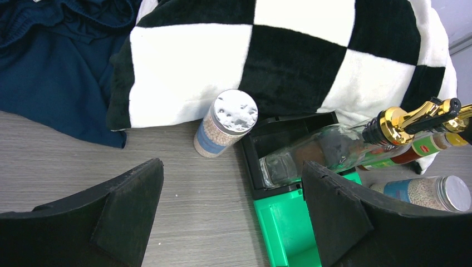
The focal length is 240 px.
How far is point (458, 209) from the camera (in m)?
0.37
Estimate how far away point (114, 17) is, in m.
0.39
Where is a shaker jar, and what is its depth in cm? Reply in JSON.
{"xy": [230, 119], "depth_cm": 28.4}
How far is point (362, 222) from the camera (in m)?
0.08
